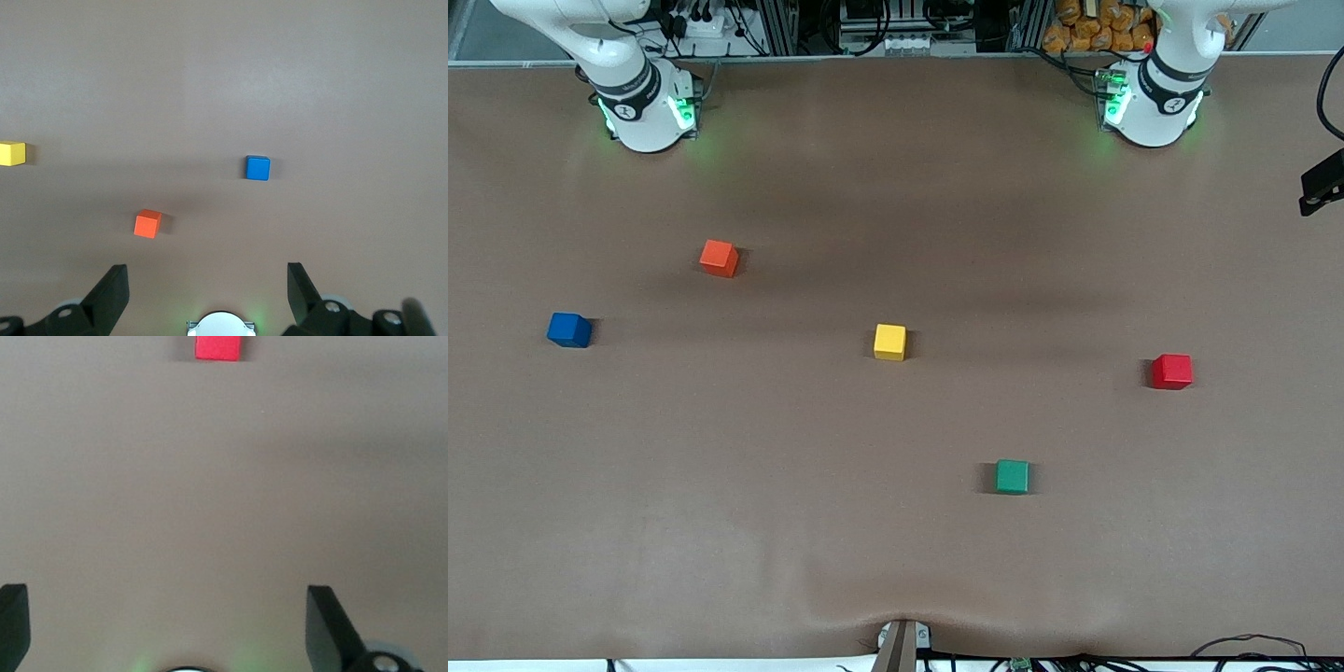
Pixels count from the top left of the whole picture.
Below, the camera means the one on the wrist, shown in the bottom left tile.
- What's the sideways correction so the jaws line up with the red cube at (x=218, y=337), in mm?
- 32 mm right.
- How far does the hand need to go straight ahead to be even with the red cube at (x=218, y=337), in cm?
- 38.6 cm.
